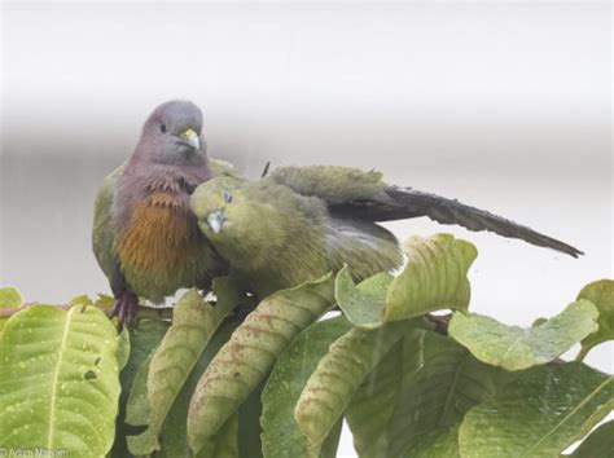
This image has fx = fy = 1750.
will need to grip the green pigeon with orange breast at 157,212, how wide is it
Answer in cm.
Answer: 10.4 centimetres.
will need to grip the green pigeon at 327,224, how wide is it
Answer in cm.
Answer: 7.6 centimetres.
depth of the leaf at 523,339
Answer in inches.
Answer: 40.4 inches.
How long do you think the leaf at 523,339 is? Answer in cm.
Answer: 8.6 centimetres.
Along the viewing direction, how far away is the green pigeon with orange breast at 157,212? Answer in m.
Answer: 1.254 metres.
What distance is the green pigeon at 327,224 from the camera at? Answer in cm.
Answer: 124.1 centimetres.
